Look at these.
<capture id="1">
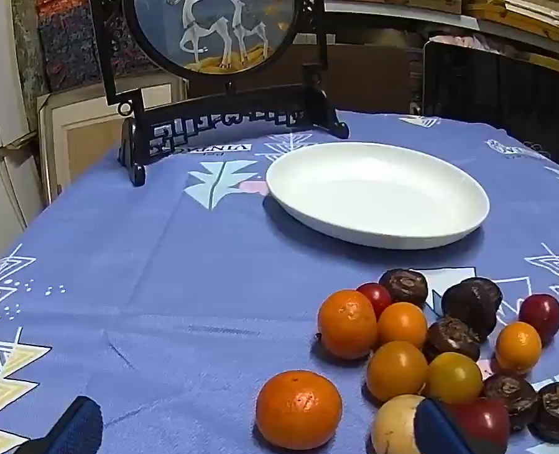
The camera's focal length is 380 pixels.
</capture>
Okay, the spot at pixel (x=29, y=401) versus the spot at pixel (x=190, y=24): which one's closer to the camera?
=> the spot at pixel (x=29, y=401)
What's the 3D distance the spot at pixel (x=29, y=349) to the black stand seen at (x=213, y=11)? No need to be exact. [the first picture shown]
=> 56 centimeters
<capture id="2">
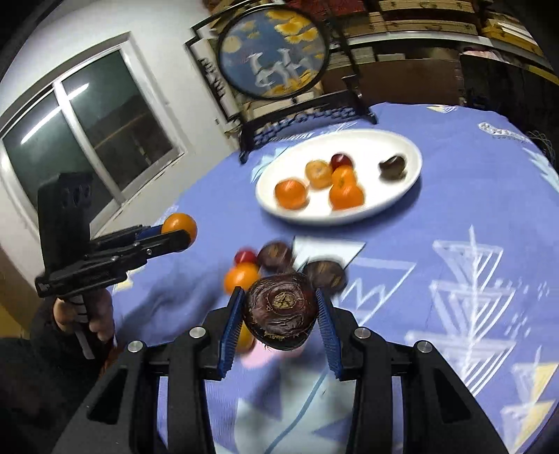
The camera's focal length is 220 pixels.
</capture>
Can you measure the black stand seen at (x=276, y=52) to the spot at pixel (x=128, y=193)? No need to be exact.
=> 120 centimeters
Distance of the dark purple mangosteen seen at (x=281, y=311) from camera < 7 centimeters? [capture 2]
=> no
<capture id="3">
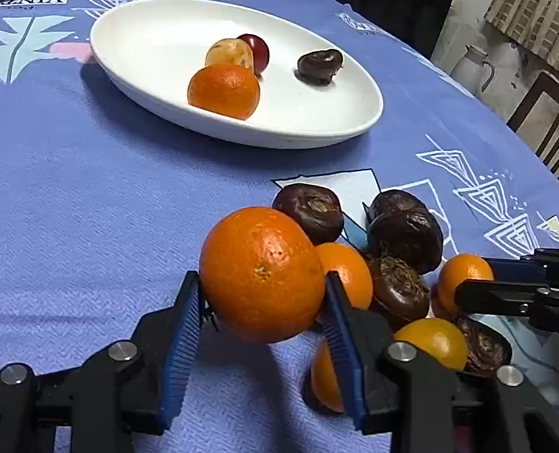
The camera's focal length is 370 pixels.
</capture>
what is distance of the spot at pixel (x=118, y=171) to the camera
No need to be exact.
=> 19 centimeters
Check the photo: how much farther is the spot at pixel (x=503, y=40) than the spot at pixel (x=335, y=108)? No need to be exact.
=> 97 centimeters
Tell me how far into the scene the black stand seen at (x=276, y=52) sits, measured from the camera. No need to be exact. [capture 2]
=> 41 centimeters
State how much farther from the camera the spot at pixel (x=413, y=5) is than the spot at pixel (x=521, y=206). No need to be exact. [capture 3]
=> 103 centimeters
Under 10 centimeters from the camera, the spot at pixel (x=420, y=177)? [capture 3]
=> no
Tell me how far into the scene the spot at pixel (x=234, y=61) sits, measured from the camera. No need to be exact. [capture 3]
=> 25 centimeters
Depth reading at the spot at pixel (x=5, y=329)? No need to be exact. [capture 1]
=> 26 centimeters
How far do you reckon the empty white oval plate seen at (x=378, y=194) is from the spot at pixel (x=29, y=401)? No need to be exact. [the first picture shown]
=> 42 centimeters
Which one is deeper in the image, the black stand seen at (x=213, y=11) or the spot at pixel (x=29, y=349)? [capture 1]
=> the black stand seen at (x=213, y=11)
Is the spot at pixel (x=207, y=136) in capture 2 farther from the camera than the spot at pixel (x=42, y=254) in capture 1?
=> yes
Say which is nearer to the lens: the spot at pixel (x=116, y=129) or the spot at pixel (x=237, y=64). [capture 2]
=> the spot at pixel (x=237, y=64)
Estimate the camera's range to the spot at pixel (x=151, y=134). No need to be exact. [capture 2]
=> 115 centimeters
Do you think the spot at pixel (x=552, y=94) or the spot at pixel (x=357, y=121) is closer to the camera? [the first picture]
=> the spot at pixel (x=357, y=121)
